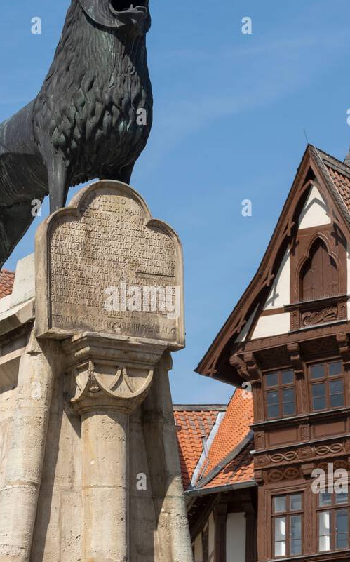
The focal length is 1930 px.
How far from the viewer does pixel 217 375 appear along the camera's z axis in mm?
41888

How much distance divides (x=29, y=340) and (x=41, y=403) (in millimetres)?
495

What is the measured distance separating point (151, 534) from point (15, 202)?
10.9ft

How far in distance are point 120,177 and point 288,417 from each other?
83.7 ft

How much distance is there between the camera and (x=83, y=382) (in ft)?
43.7

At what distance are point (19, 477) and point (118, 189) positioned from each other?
2301 mm

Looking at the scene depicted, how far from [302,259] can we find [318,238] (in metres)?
0.55

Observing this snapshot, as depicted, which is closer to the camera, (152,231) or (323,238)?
(152,231)

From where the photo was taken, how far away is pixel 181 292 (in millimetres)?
13873

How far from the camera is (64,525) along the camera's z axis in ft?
43.1

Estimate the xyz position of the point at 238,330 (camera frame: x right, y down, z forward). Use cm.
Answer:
(133, 105, 4070)

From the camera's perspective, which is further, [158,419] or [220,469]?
[220,469]

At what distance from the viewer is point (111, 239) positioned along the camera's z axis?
13.8 meters

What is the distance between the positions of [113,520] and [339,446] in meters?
25.9

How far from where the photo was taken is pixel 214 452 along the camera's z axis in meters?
43.6

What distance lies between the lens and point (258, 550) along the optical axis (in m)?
39.2

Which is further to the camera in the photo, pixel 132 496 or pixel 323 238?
pixel 323 238

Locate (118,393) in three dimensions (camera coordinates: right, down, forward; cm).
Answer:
(-39, 78, 1335)

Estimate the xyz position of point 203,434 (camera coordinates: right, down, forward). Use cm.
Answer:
(68, 365, 4569)

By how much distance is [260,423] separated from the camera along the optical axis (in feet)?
131

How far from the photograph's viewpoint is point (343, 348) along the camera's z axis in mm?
38633
